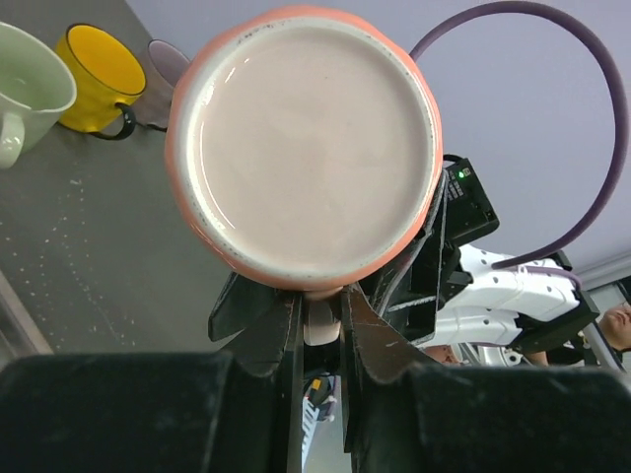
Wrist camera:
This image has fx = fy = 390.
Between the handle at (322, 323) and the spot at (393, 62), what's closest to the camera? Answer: spot at (393, 62)
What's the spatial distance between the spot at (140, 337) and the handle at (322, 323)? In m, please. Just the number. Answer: 0.336
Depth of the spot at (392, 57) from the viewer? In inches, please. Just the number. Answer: 3.9
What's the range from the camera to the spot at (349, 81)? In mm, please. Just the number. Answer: 101
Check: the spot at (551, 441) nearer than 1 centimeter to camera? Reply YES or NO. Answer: NO
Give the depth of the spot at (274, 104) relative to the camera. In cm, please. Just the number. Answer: 10.1
